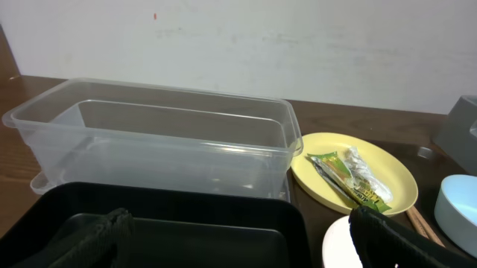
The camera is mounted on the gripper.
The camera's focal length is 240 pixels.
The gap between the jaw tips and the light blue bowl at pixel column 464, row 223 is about 12.0 inches.
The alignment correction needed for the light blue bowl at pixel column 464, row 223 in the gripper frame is 9.7 inches to the right and 5.2 inches down.
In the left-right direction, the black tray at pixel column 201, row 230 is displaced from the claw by 1.7 inches to the left.
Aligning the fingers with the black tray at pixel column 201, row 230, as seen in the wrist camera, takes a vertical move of 5.7 inches down.
